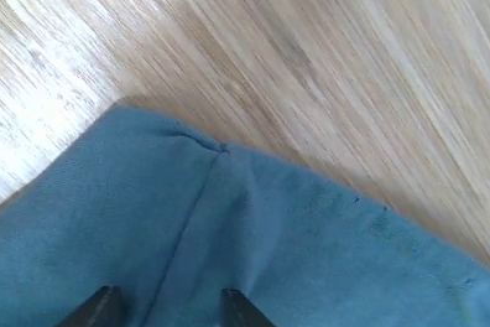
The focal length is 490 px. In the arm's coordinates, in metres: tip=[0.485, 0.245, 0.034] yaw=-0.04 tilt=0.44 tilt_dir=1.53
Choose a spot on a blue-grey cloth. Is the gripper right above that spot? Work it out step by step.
Blue-grey cloth: at (167, 213)
Spot straight below the gripper: (167, 290)
Error right in the picture ≈ 0.000 m
Error up in the picture ≈ 0.025 m
Picture right, in the arm's axes = (cos(yaw), sin(yaw)) = (cos(-0.04), sin(-0.04)) = (0.999, -0.040)
Picture up, in the arm's axes = (-sin(yaw), cos(yaw)) = (0.040, 0.999)
Move = error right × picture right + error up × picture up = 0.000 × (0.999, -0.040) + 0.025 × (0.040, 0.999) = (0.001, 0.025) m
Goal = tip + move = (0.485, 0.245) + (0.001, 0.025) = (0.486, 0.270) m
Distance to move = √(0.001² + 0.025²) = 0.025 m
Lined up (within 0.02 m)? 0.025 ≥ 0.02, so no
